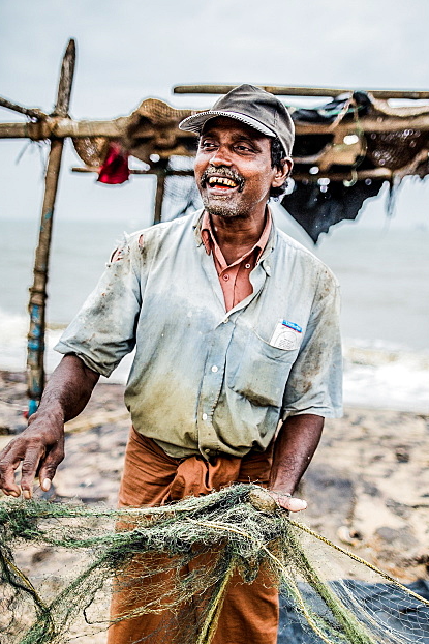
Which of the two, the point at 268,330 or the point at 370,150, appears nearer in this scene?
the point at 268,330

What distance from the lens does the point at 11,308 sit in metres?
21.5

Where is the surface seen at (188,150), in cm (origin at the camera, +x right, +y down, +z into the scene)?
(-23, -155, 509)

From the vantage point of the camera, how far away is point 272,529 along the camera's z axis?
5.41 feet

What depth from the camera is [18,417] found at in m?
6.66

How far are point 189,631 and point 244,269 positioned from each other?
4.26ft

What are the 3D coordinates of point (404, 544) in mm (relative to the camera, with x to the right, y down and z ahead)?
(1468, 1710, 4025)

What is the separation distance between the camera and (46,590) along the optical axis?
6.10 ft

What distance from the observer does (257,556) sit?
1.60 m

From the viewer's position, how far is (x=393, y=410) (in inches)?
303

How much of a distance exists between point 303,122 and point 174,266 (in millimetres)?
3188

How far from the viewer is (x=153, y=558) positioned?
1810 mm

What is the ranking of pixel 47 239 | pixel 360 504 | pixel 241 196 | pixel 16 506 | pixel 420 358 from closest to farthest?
pixel 16 506, pixel 241 196, pixel 360 504, pixel 47 239, pixel 420 358

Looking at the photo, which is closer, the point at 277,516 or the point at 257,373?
the point at 277,516

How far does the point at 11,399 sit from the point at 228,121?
6.42 metres

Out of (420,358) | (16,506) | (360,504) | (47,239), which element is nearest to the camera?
(16,506)

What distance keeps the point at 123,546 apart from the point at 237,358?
74 centimetres

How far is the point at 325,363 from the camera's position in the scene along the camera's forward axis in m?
2.15

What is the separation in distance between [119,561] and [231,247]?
1.16 meters

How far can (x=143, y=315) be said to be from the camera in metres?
2.04

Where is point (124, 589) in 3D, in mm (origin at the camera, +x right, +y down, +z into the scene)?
(-307, 916, 1821)

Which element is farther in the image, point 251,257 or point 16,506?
point 251,257

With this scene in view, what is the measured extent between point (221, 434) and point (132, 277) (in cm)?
66
